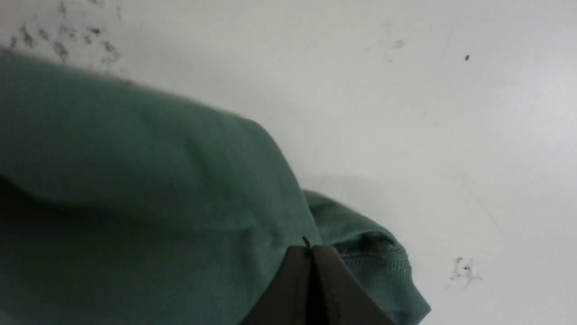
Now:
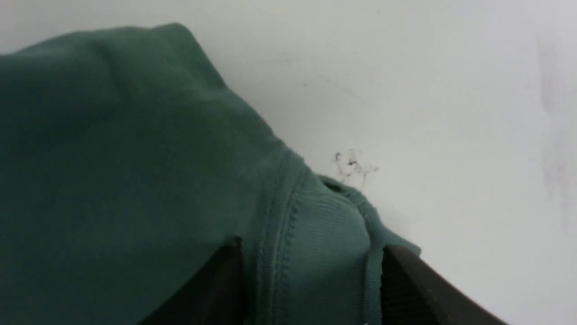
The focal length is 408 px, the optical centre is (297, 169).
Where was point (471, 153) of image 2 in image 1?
[540, 288]
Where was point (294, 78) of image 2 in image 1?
[455, 195]
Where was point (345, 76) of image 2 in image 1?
[489, 208]
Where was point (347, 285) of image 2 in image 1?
out of view
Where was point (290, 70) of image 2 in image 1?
[455, 189]
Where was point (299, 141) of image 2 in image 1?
[434, 238]
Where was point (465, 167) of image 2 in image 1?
[532, 295]
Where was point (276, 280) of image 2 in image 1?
out of view
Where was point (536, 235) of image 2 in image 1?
out of view
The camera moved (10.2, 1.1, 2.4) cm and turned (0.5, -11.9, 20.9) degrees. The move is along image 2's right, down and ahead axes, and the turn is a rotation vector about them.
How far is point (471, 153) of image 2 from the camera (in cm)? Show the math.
In image 1: (540, 288)
Lens distortion: small
Without the rotation = (540, 288) rotated by (-0.5, 11.9, -20.9) degrees = (707, 185)
Disparity in x = 707 - 471 = 236 px
Pixels from centre = 707 - 297 = 410 px
Depth = (focal length · move right - pixels from centre · move ahead) / disparity = (408 · 10.2 - 410 · 2.4) / 236 = (4161.6 - 984) / 236 = 3177.6 / 236 = 13.5 cm
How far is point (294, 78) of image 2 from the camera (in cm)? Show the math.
In image 1: (455, 195)
Lens distortion: small
Without the rotation = (455, 195) rotated by (-0.5, 11.9, -20.9) degrees = (560, 120)
Disparity in x = 560 - 294 = 266 px
Pixels from centre = 560 - 297 = 263 px
Depth = (focal length · move right - pixels from centre · move ahead) / disparity = (408 · 10.2 - 263 · 2.4) / 266 = (4161.6 - 631.2) / 266 = 3530.4 / 266 = 13.3 cm
